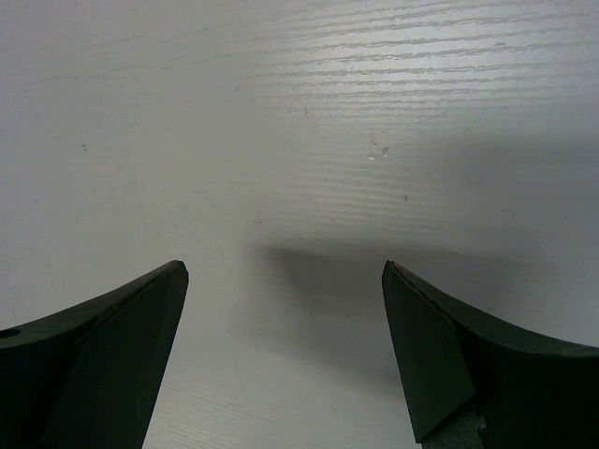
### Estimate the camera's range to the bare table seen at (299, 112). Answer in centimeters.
17.0

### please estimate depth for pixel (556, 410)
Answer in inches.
2.1

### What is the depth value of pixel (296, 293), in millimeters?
199

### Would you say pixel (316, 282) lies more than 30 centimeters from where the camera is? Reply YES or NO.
NO

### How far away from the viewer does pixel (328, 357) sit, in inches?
8.0

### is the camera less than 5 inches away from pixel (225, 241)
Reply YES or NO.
NO

